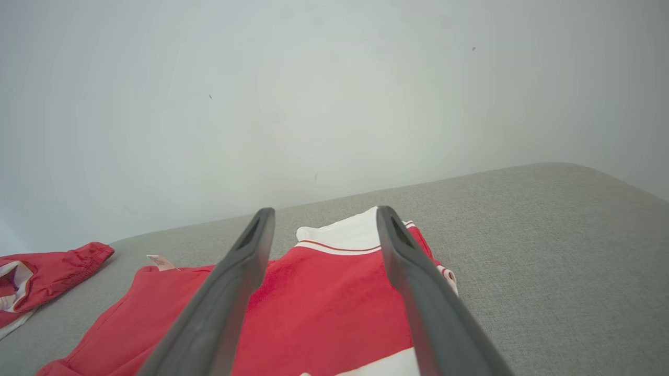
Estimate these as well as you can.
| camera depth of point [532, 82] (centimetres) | 51.0 |
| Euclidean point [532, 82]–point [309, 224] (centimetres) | 53.6 |
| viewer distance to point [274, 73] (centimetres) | 55.6 |
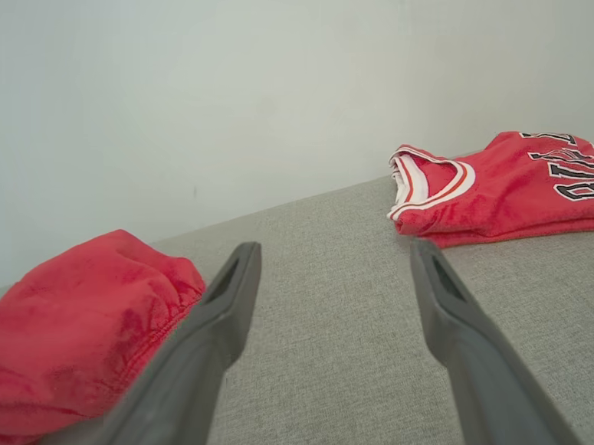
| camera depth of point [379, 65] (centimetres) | 56.0 |
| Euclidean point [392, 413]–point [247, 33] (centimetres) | 52.1 |
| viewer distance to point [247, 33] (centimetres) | 54.4 |
